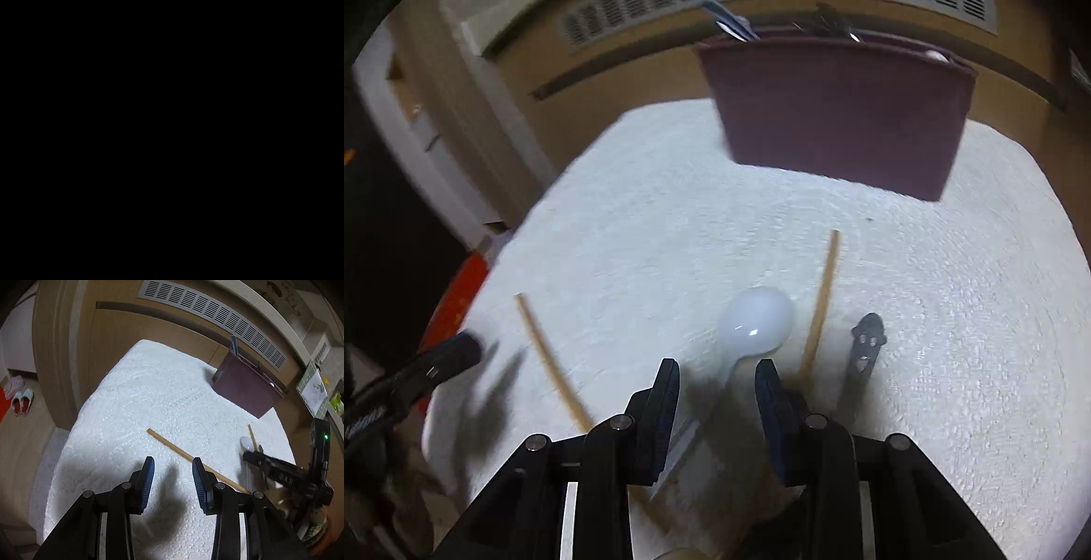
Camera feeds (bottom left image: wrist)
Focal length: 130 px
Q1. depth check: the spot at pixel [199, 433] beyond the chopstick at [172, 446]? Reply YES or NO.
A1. YES.

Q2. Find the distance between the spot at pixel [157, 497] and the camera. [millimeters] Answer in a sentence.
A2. In this image, the depth of the spot at pixel [157, 497] is roughly 126 millimeters.

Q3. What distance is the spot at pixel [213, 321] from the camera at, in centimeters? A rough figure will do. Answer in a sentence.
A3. The estimated depth of the spot at pixel [213, 321] from the camera is 30 centimeters.

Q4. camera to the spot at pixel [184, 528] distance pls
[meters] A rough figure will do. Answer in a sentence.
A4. The range from the camera to the spot at pixel [184, 528] is 0.11 meters.

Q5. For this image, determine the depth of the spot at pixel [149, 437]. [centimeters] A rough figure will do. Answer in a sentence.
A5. The estimated depth of the spot at pixel [149, 437] from the camera is 17 centimeters.

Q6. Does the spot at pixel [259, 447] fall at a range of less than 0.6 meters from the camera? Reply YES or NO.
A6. YES.

